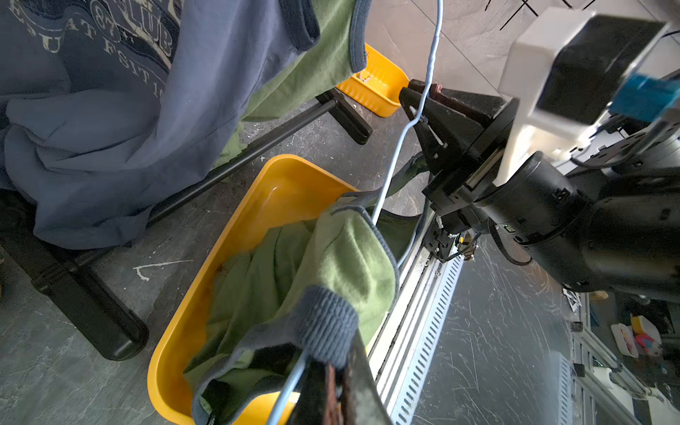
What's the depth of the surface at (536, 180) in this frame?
16.2 cm
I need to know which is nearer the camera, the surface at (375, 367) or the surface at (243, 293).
the surface at (243, 293)
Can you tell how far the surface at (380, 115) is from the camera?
67.8 cm
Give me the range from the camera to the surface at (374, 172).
58.6 cm
